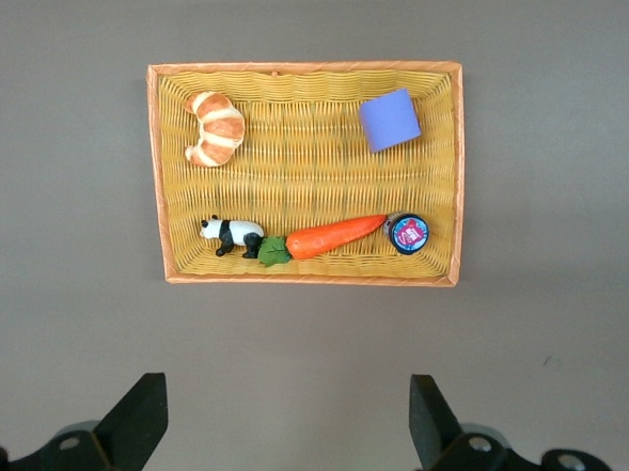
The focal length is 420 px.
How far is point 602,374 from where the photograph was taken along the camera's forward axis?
2.020 feet

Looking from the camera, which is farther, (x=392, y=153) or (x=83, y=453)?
(x=392, y=153)

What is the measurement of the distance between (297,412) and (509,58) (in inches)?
23.68

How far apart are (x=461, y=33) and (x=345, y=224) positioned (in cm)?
30.3

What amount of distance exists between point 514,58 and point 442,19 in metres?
0.110

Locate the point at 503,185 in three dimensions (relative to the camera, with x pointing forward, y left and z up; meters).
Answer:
(0.585, -0.267, 0.071)

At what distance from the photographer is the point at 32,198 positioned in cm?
61.6

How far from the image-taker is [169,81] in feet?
1.774

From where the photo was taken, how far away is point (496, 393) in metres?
0.626

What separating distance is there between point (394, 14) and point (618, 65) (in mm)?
310

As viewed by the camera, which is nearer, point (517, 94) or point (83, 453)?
point (83, 453)

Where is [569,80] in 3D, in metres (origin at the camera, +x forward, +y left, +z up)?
(0.563, -0.348, 0.211)

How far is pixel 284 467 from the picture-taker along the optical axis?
0.656 meters

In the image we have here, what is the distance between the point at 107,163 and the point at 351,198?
1.185ft

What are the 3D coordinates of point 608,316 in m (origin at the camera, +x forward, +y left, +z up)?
(0.604, -0.434, -0.120)

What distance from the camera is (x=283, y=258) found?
579 mm

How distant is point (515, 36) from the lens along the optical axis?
1.833ft

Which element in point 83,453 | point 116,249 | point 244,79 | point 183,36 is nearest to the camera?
point 83,453

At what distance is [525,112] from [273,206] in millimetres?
374

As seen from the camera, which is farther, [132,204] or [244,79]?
[132,204]

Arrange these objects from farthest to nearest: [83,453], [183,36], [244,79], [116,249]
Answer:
[116,249]
[183,36]
[244,79]
[83,453]

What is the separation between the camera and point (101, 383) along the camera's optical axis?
652 mm

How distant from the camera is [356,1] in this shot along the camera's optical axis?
0.562m
